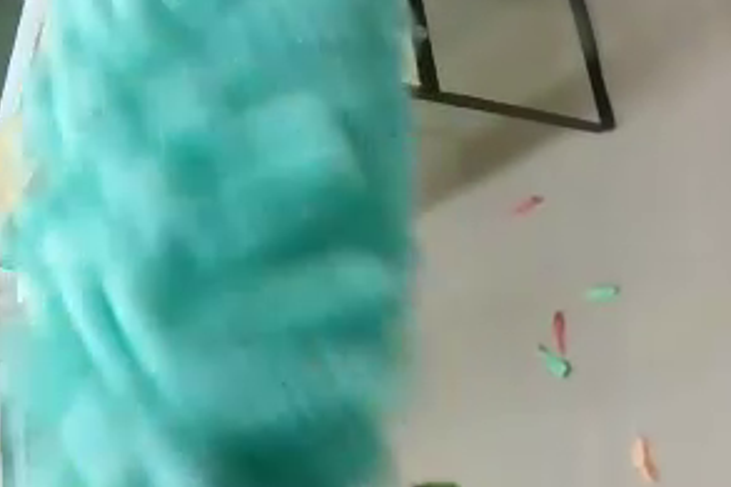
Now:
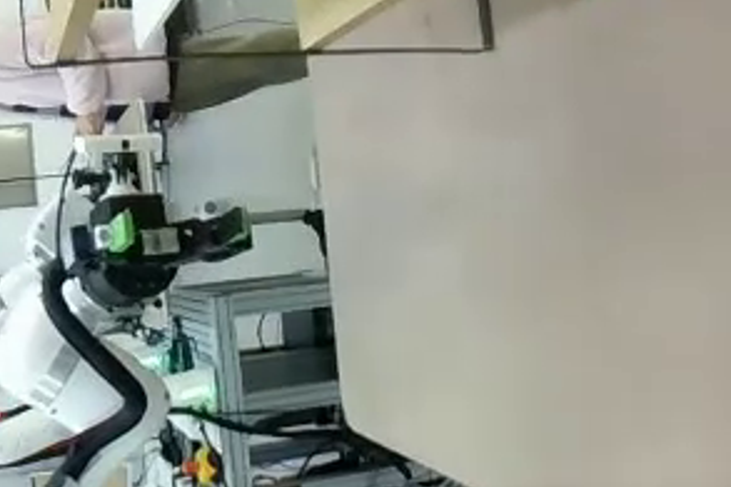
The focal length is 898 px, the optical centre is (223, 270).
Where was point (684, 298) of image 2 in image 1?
[467, 449]
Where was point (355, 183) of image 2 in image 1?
hidden
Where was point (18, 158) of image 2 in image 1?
out of view
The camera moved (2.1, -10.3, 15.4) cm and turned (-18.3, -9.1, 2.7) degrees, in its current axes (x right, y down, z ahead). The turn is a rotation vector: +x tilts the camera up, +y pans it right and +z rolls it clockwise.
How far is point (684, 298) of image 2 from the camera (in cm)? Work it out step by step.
In image 1: (467, 449)
Lens distortion: too large to triangulate
Depth by eye: about 49.6 cm
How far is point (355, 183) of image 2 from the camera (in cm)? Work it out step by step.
In image 1: hidden, so can't triangulate
Depth by eye: about 98.8 cm
